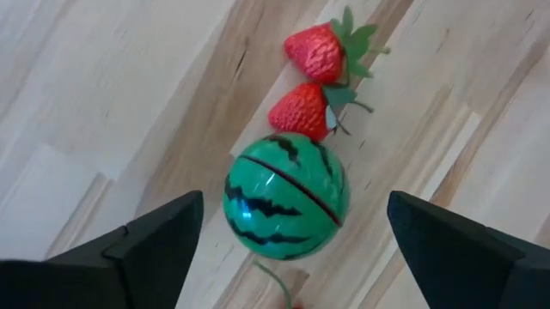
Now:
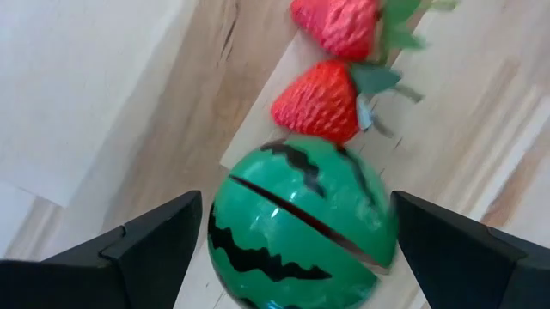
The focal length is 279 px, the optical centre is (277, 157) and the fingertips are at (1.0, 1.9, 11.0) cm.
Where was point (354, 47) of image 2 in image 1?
[326, 74]
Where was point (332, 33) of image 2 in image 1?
[311, 64]
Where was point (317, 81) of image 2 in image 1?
[300, 95]
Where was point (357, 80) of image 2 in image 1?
[327, 96]
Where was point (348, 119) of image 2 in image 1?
[320, 122]
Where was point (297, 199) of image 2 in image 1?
[285, 168]
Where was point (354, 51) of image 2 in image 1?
[326, 77]
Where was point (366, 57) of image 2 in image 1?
[335, 81]
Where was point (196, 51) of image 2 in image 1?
[217, 72]
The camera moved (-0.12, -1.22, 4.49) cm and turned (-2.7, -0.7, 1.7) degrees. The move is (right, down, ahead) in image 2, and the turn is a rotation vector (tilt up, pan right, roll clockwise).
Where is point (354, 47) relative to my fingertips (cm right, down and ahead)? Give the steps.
Match in image 1: (326, 74)
Lens distortion: small
With the camera's turn undone = (326, 74) rotated by (2.7, 0.7, -1.7) degrees = (328, 58)
Parallax in x = 328 - 354 = -26 px
Pixels from centre = 328 - 277 = 51 px
Depth = (focal length · move right - pixels from centre · move ahead) / parallax = (279 · (-0.12) - 51 · 4.49) / (-26) = (-33.48 - 228.99) / (-26) = -262.47 / (-26) = 10.1 cm
Right of the camera = (x - centre x) · depth / focal length = (354 - 277) · 10.1 / 279 = 2.8 cm
Down from the camera = (y - centre y) · depth / focal length = (47 - 157) · 10.1 / 279 = -4.0 cm
Offset = (right, down, depth) - fingertips = (2.8, -4.0, 10.1) - (1.0, 1.9, 11.0) = (1.8, -5.9, -0.9) cm
Between the fingers? no
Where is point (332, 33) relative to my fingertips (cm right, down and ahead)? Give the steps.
Match in image 1: (311, 64)
Lens distortion: small
With the camera's turn undone = (311, 64) rotated by (2.7, 0.7, -1.7) degrees = (312, 48)
Parallax in x = 312 - 332 = -20 px
Pixels from centre = 312 - 277 = 35 px
Depth = (focal length · move right - pixels from centre · move ahead) / parallax = (279 · (-0.12) - 35 · 4.49) / (-20) = (-33.48 - 157.15) / (-20) = -190.63 / (-20) = 9.5 cm
Right of the camera = (x - centre x) · depth / focal length = (332 - 277) · 9.5 / 279 = 1.9 cm
Down from the camera = (y - centre y) · depth / focal length = (33 - 157) · 9.5 / 279 = -4.2 cm
Offset = (right, down, depth) - fingertips = (1.9, -4.2, 9.5) - (1.0, 1.9, 11.0) = (0.9, -6.1, -1.5) cm
Between the fingers? no
